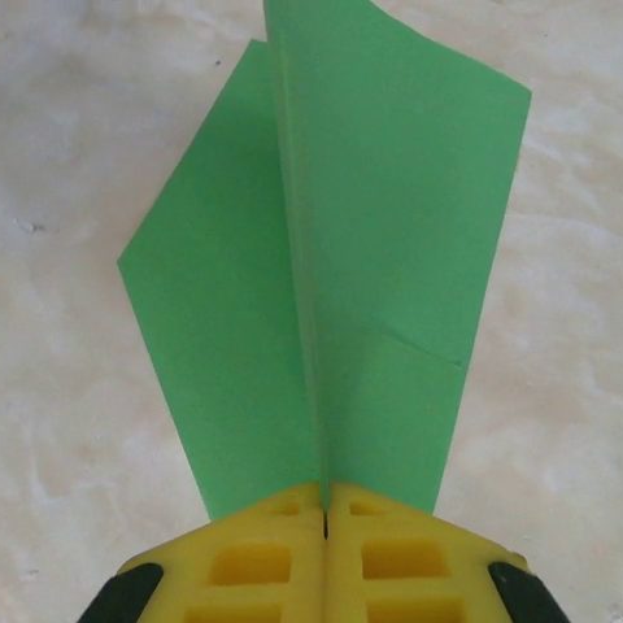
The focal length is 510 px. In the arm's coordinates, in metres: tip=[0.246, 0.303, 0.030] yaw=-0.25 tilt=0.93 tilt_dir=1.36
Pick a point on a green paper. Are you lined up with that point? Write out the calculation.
Green paper: at (358, 243)
Where the gripper would land if it went straight down: (328, 521)
Error right in the image ~ 0.010 m
Error up in the image ~ 0.072 m
Image right, in the arm's axes = (cos(yaw), sin(yaw)) = (cos(-0.25), sin(-0.25)) = (0.969, -0.247)
Image up, in the arm's axes = (-sin(yaw), cos(yaw)) = (0.247, 0.969)
Move = error right * image right + error up * image up = 0.010 * (0.969, -0.247) + 0.072 * (0.247, 0.969) = (0.027, 0.067) m
New position = tip + move = (0.246, 0.303) + (0.027, 0.067) = (0.273, 0.370) m
Distance to move = sqrt(0.027**2 + 0.067**2) = 0.072 m
Lined up (within 0.02 m)? 0.072 >= 0.02, so no
